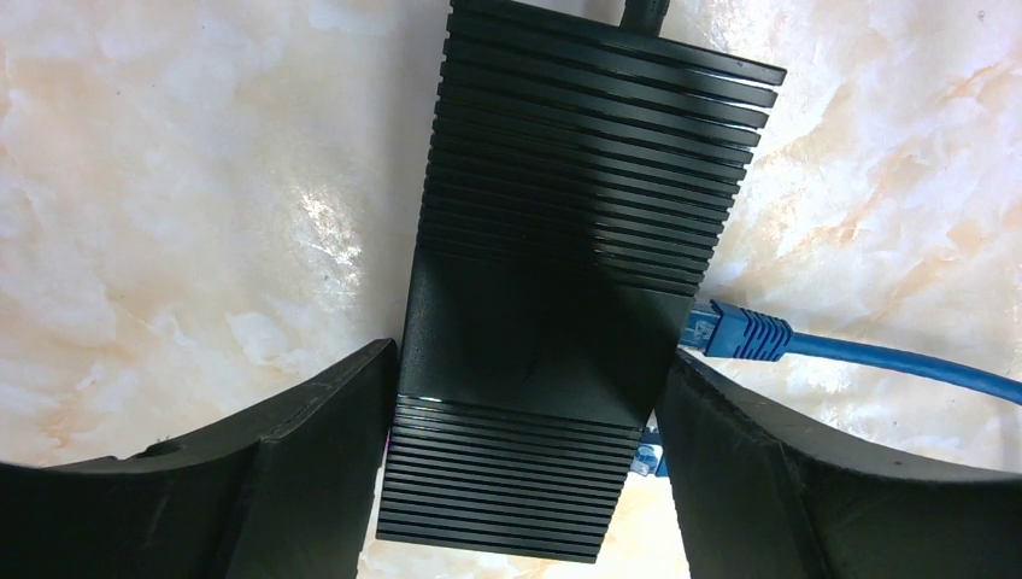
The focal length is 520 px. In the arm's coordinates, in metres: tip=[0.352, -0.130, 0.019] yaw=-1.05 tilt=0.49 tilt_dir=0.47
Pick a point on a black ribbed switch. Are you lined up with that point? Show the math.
Black ribbed switch: pixel (567, 241)
Where the gripper would land: (519, 357)
Offset right in the image ≈ 0.009 m
Offset up in the image ≈ 0.041 m
Image right, in the arm's axes = (cos(yaw), sin(yaw)) = (cos(-1.05), sin(-1.05)) = (0.498, -0.867)
Image up, in the arm's axes = (-sin(yaw), cos(yaw)) = (0.867, 0.498)
Move = offset right × image right + offset up × image up = 0.009 × (0.498, -0.867) + 0.041 × (0.867, 0.498) = (0.040, 0.013) m
Goal = tip + move = (0.352, -0.130) + (0.040, 0.013) = (0.392, -0.117) m
Length of the move = √(0.040² + 0.013²) = 0.042 m
Lined up (within 0.02 m)? 0.042 ≥ 0.02, so no
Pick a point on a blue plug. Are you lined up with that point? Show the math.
Blue plug: pixel (739, 332)
Where the gripper would land: (519, 357)
Offset right in the image ≈ 0.057 m
Offset up in the image ≈ 0.012 m
Image right, in the arm's axes = (cos(yaw), sin(yaw)) = (cos(-1.05), sin(-1.05)) = (0.498, -0.867)
Image up, in the arm's axes = (-sin(yaw), cos(yaw)) = (0.867, 0.498)
Move = offset right × image right + offset up × image up = 0.057 × (0.498, -0.867) + 0.012 × (0.867, 0.498) = (0.039, -0.043) m
Goal = tip + move = (0.352, -0.130) + (0.039, -0.043) = (0.391, -0.173) m
Length of the move = √(0.039² + (-0.043)²) = 0.058 m
Lined up (within 0.02 m)? 0.058 ≥ 0.02, so no
